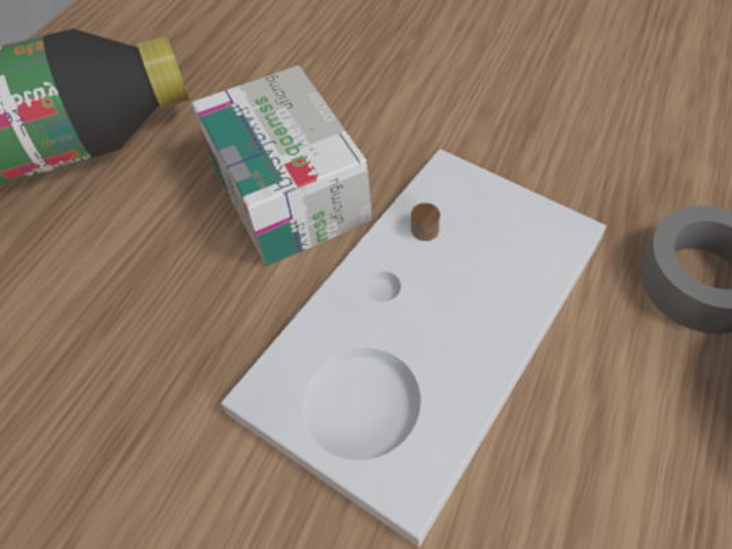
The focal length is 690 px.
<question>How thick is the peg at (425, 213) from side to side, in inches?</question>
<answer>0.5 inches</answer>
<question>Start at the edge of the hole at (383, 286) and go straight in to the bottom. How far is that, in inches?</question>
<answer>0.2 inches</answer>
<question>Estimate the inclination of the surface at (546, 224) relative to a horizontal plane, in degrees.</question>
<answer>0 deg</answer>
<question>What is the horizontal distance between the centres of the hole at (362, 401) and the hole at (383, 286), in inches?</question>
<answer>1.8 inches</answer>
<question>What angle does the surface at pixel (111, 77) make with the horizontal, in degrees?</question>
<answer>53 deg</answer>
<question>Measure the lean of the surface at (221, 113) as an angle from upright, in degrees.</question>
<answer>90 deg</answer>
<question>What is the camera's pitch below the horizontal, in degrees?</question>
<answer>56 deg</answer>
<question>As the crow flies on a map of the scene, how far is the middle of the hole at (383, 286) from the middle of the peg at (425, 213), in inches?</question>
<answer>1.2 inches</answer>
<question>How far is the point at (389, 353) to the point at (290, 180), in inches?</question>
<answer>2.9 inches</answer>
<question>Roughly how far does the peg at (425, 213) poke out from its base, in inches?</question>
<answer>0.4 inches</answer>
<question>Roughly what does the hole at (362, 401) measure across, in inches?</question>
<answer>1.6 inches</answer>
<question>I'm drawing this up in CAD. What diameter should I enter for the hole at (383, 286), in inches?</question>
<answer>0.5 inches</answer>
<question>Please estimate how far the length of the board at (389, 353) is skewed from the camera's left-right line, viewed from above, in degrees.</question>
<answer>55 deg</answer>
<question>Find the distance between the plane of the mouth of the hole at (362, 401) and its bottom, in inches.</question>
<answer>0.3 inches</answer>
